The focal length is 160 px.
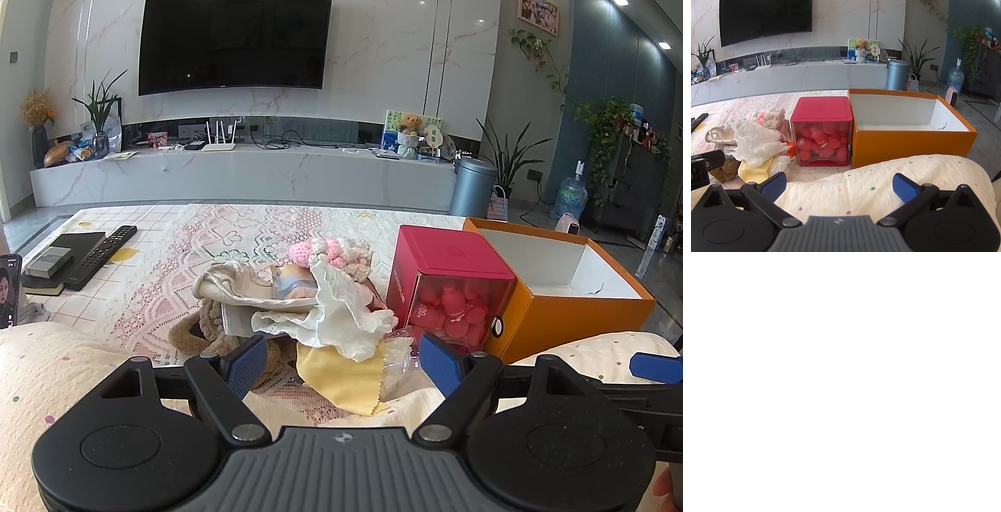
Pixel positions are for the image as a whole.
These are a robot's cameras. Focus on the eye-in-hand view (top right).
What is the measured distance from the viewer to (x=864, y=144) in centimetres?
27.3

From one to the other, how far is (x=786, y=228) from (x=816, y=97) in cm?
33.6

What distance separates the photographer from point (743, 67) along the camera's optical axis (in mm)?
1749

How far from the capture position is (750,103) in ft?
2.032

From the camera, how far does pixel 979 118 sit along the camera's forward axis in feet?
5.142

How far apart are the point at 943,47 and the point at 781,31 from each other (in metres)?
2.237

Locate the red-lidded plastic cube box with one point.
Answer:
(801, 143)

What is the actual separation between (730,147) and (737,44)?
2.036 meters

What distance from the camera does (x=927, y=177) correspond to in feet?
0.496

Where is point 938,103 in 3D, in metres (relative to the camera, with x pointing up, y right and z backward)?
(0.072, 0.279, -0.439)

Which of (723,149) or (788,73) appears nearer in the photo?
(723,149)

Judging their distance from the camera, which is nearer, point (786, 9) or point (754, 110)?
point (754, 110)

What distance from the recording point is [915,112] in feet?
1.554

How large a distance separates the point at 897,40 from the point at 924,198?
2250 millimetres

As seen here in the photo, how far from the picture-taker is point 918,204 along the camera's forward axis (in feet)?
0.207

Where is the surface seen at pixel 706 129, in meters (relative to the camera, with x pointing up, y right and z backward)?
(-0.006, -0.510, -0.449)

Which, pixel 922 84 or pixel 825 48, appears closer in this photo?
pixel 825 48

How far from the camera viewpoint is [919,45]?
195.1 cm
